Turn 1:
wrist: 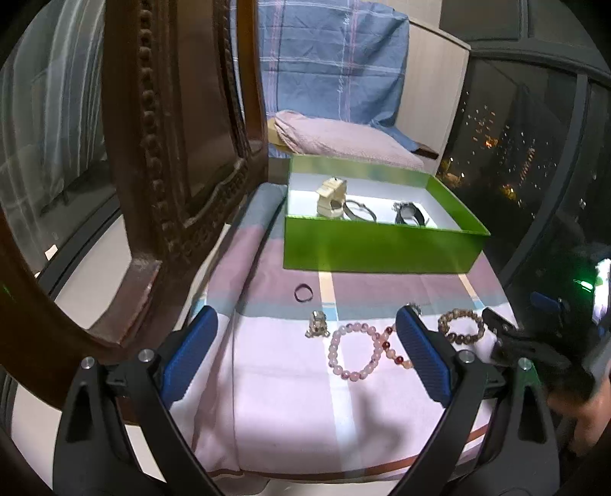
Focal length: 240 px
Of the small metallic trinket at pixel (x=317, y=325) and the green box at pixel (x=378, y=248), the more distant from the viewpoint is the green box.
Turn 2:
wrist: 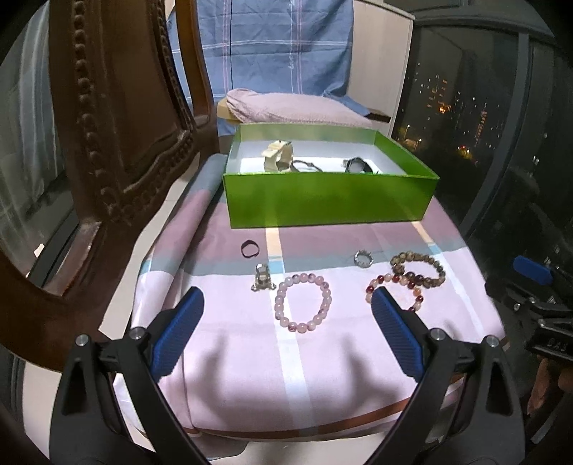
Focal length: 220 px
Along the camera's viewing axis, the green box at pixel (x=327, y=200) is 24 centimetres out.
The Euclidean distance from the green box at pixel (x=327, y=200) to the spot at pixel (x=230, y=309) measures 15 centimetres.
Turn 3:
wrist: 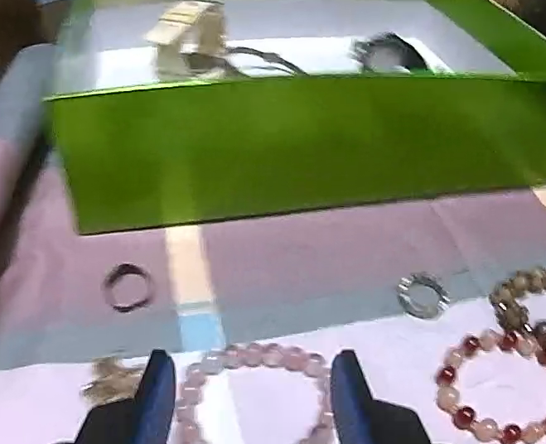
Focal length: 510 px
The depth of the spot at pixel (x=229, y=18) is 36 centimetres.
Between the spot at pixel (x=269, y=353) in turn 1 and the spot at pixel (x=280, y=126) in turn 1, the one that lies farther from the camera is the spot at pixel (x=280, y=126) in turn 1.
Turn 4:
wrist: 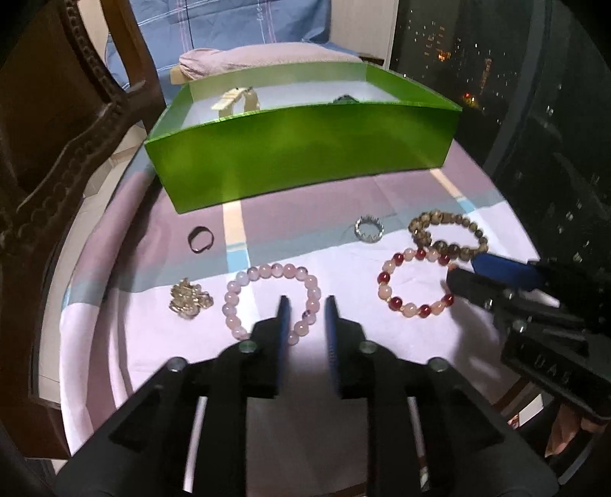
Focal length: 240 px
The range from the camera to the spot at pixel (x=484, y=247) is 15 centimetres.
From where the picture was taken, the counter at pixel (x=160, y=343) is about 11 centimetres away.
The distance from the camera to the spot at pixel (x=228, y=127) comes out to 13 centimetres.
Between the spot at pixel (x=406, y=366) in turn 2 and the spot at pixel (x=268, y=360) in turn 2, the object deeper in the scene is the spot at pixel (x=268, y=360) in turn 2.
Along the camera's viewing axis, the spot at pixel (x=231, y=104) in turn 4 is 21 centimetres out.
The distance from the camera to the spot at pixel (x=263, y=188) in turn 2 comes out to 22 centimetres.
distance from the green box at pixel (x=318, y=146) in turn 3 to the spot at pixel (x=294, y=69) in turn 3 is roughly 15 centimetres
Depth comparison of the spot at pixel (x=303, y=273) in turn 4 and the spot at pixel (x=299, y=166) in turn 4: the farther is the spot at pixel (x=299, y=166) in turn 4.
